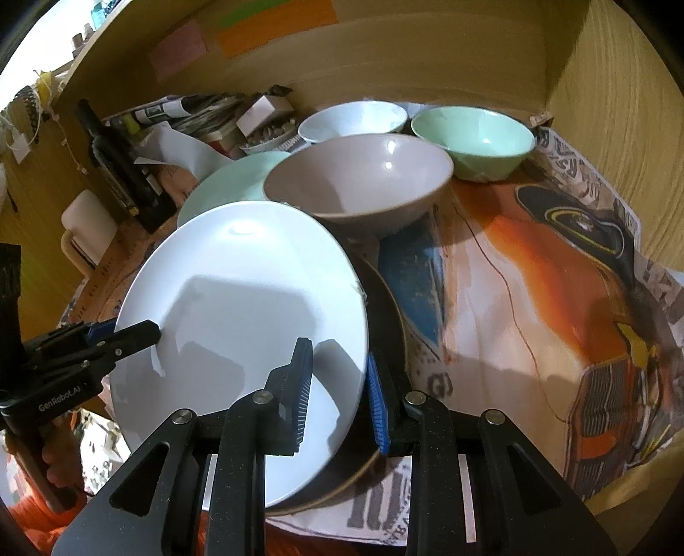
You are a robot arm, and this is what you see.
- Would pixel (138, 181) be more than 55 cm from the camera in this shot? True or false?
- False
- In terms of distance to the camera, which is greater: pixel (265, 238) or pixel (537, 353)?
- The more distant is pixel (265, 238).
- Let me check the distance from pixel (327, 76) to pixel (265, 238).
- approx 34 cm
